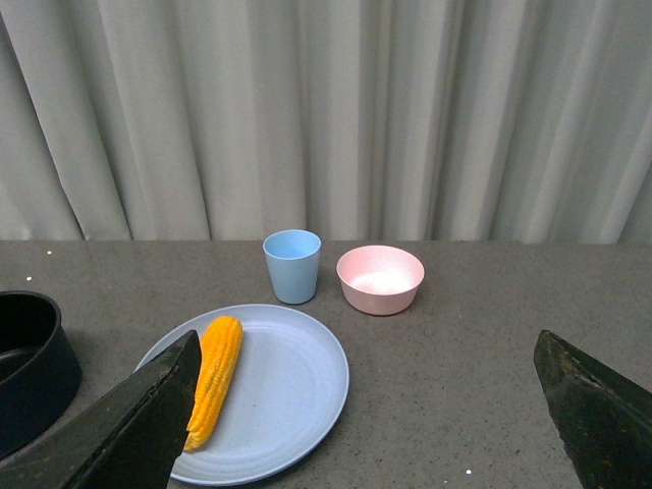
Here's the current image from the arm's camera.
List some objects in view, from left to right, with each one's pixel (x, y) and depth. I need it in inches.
- black pot: [41, 372]; 14.7 in
- light blue plate: [288, 388]; 16.9 in
- light blue cup: [292, 256]; 22.9 in
- pink bowl: [380, 280]; 23.6 in
- gray curtain: [526, 121]; 25.2 in

